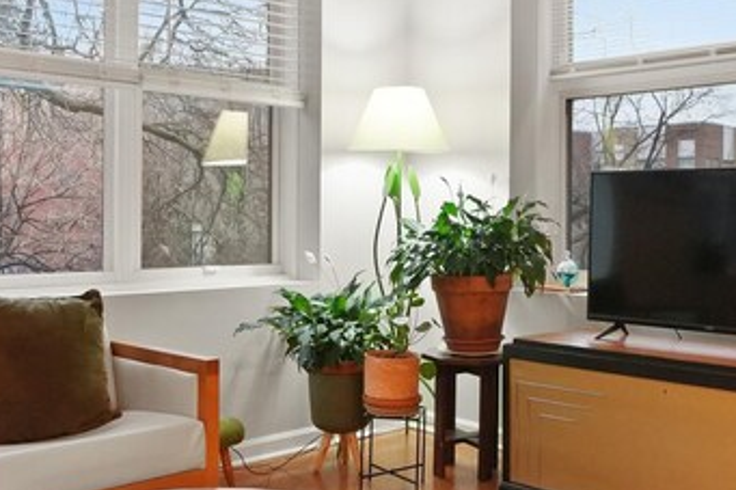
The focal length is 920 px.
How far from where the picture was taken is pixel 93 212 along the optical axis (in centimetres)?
372

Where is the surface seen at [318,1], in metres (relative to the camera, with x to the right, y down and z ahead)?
(-0.22, -1.11, 4.19)

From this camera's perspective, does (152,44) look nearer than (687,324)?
No

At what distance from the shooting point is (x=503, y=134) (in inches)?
162

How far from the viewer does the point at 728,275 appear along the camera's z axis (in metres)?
3.07

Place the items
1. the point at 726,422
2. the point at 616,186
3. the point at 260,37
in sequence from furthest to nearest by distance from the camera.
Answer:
1. the point at 260,37
2. the point at 616,186
3. the point at 726,422

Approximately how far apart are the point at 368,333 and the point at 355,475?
61cm

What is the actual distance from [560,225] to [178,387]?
1.94 m

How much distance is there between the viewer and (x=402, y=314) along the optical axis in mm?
3750

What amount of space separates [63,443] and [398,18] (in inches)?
104

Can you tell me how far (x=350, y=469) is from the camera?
3899 millimetres

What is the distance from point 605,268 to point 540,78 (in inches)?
45.8

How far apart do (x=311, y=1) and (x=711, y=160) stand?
1.91 metres

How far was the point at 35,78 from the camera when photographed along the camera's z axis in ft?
11.3

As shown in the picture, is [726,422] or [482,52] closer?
[726,422]

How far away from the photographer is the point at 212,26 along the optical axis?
3.98 metres

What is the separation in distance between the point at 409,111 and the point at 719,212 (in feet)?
4.68

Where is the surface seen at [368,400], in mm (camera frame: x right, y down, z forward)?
(3, 581, 3493)

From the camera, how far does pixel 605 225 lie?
339 cm

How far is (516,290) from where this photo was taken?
4.16 meters

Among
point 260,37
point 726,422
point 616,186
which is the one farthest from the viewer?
point 260,37

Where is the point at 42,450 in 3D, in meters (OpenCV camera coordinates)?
(-0.90, 0.56, 2.64)
